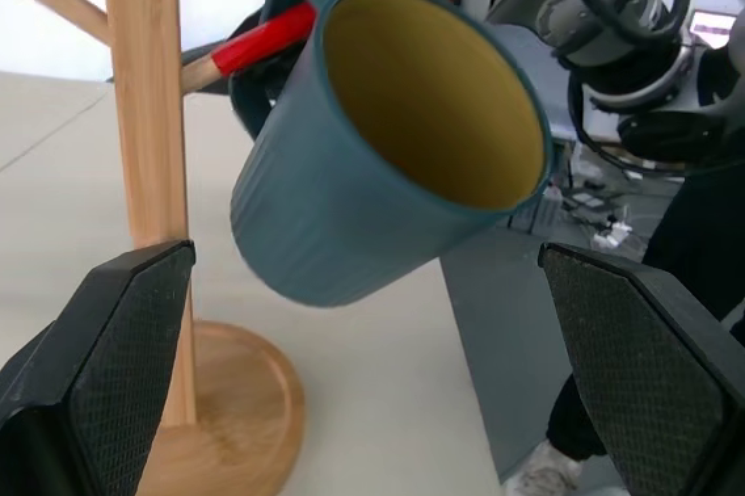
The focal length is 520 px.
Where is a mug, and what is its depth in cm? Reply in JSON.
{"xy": [363, 175], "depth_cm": 12.6}
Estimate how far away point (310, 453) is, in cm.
25.7
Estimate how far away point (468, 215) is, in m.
0.129
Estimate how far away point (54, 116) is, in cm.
58.8
